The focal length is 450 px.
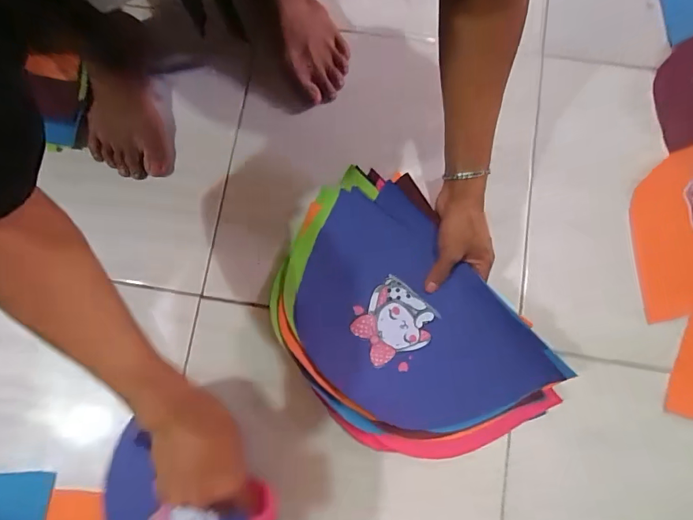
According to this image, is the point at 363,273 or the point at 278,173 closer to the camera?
the point at 363,273

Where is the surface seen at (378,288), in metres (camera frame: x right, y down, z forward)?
(0.038, 0.033, 0.530)

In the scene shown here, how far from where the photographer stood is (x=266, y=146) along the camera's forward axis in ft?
1.97

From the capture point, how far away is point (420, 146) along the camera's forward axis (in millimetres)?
570

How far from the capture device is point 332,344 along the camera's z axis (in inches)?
20.68

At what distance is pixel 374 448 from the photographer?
511 millimetres

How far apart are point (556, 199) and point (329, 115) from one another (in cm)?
30.9

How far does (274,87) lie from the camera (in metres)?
0.60

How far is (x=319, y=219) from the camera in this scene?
1.809 ft

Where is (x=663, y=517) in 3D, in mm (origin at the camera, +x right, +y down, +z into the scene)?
(350, 284, 494)

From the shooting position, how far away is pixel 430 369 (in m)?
0.51

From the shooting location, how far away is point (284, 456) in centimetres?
53.1

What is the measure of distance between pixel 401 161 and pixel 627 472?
1.485 ft

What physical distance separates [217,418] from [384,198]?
292 millimetres

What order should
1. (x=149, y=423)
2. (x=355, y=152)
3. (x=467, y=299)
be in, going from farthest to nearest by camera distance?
(x=355, y=152) > (x=467, y=299) > (x=149, y=423)

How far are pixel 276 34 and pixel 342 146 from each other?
0.17 metres

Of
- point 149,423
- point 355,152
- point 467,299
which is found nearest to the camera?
point 149,423

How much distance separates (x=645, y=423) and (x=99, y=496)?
0.63 m

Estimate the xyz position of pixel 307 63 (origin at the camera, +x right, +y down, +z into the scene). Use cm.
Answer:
(-5.1, -25.5, 58.1)

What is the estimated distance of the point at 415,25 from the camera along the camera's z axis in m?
0.56

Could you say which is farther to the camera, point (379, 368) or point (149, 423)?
point (379, 368)

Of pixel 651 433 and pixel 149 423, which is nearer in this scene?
pixel 149 423
